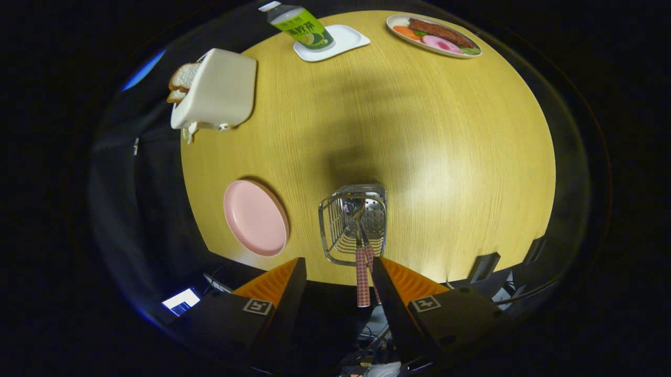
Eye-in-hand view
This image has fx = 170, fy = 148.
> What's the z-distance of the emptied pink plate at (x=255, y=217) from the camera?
0.372 m
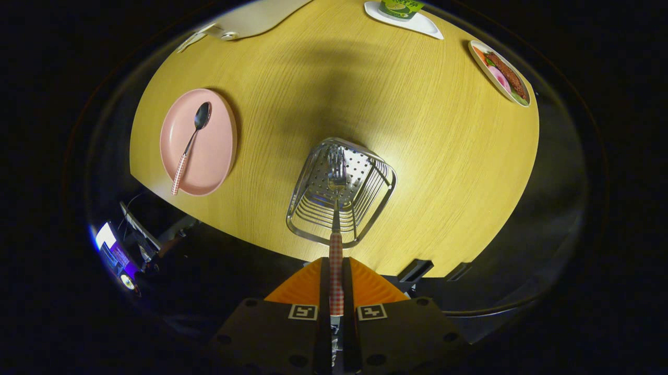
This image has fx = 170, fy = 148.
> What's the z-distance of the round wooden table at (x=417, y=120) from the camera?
0.196 m
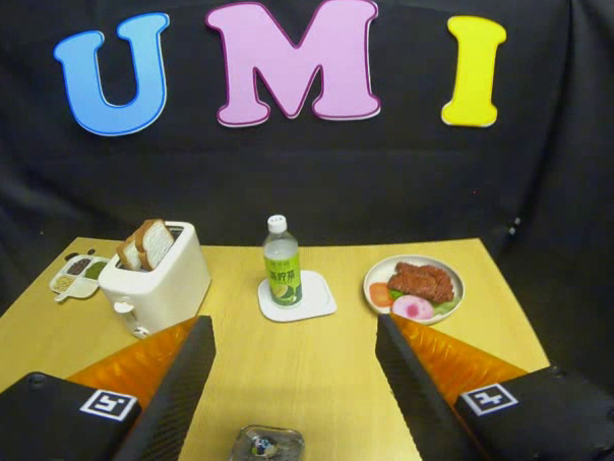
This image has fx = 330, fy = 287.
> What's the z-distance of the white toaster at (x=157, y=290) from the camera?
0.482 m
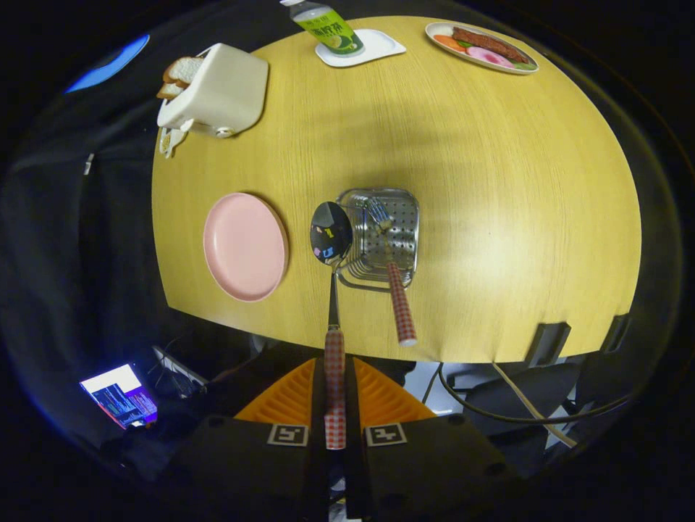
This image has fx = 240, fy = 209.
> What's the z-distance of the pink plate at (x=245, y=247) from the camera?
0.397 m
